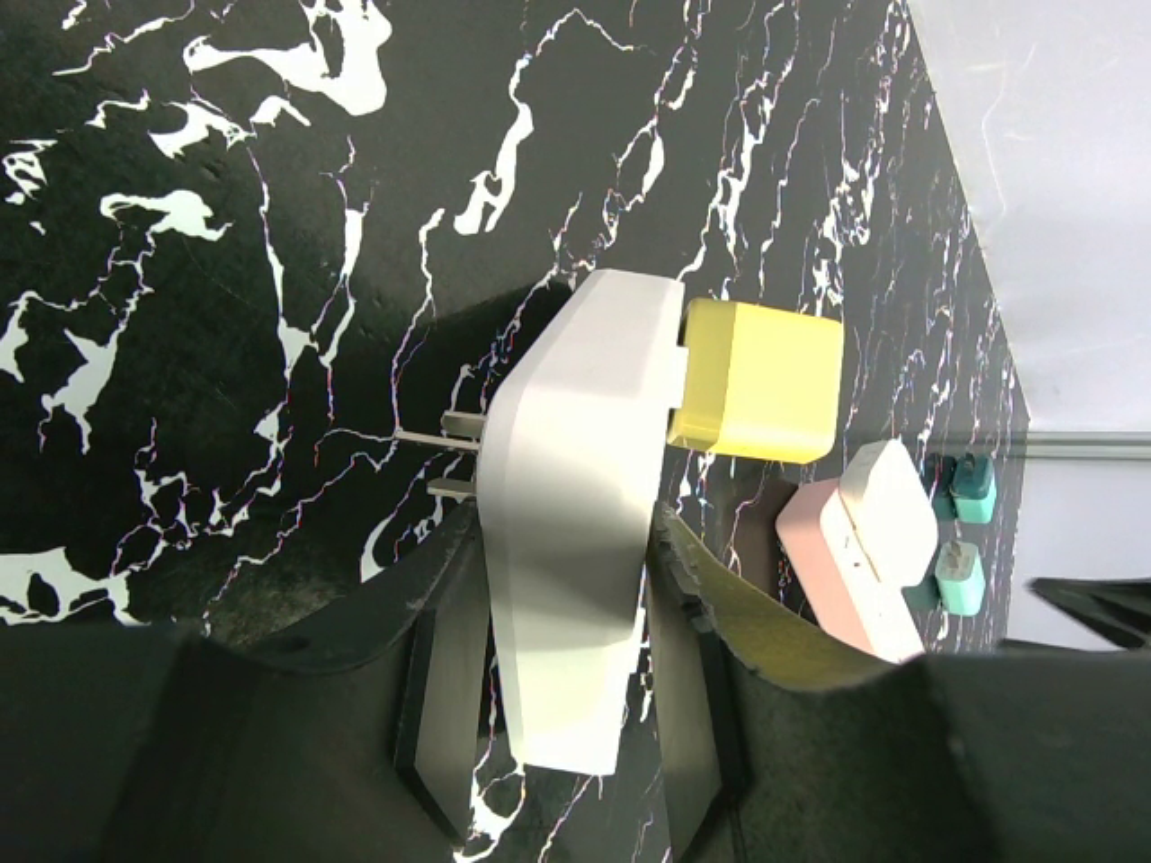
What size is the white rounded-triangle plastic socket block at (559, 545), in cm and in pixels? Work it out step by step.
Real size ≈ 14.2 cm
Edge pixels: (523, 761), (606, 270)
Apparent size = √((606 - 523)² + (761 - 270)²) = 498 px
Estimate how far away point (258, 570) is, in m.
0.16
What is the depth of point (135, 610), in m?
0.14
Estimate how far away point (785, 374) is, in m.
0.20
